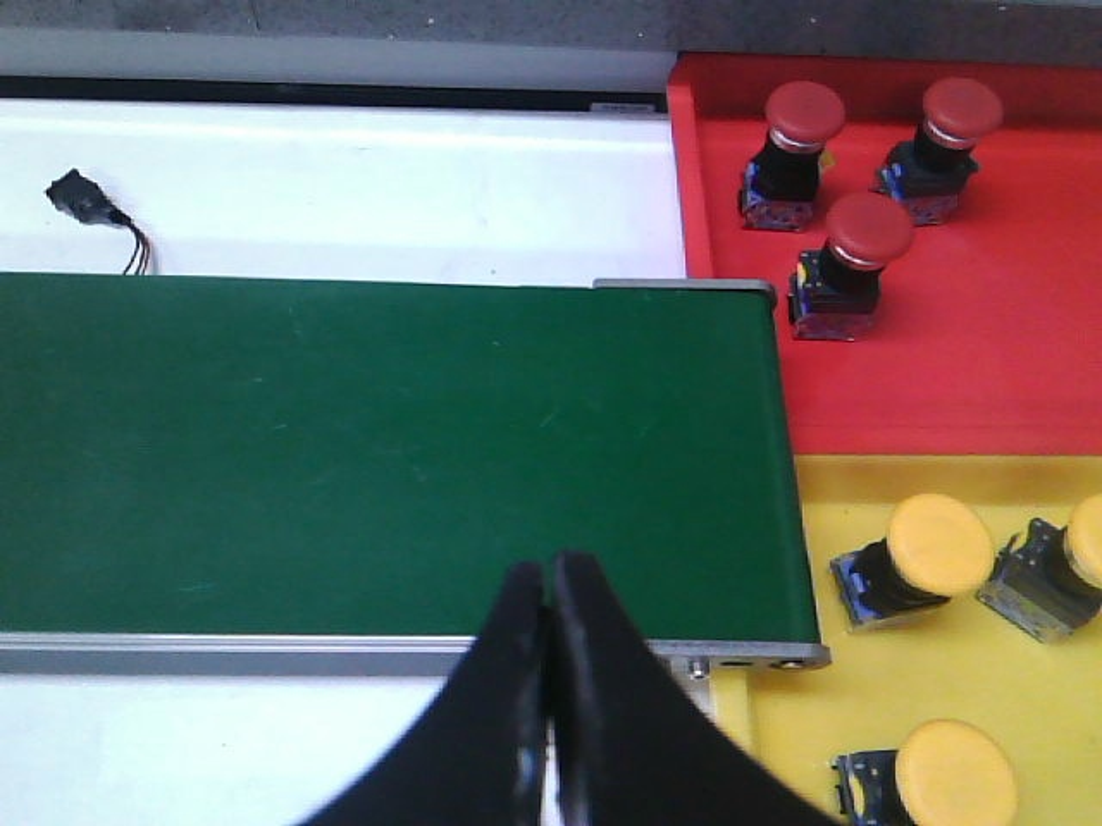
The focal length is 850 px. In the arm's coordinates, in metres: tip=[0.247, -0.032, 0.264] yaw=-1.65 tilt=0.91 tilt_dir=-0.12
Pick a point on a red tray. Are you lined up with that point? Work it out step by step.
Red tray: at (1016, 329)
Spot straight below the gripper: (539, 790)
Gap right in the image ≈ 0.248 m
Gap up in the image ≈ 0.220 m
Image right, in the arm's axes = (cos(yaw), sin(yaw)) = (cos(-1.65), sin(-1.65)) = (-0.079, -0.997)
Image up, in the arm's axes = (-sin(yaw), cos(yaw)) = (0.997, -0.079)
Move = gap right × image right + gap up × image up = 0.248 × (-0.079, -0.997) + 0.220 × (0.997, -0.079) = (0.200, -0.265) m
New position = tip + move = (0.247, -0.032) + (0.200, -0.265) = (0.447, -0.297) m
Length of the move = √(0.200² + (-0.265)²) = 0.332 m
Lined up (within 0.02 m)? 0.332 ≥ 0.02, so no
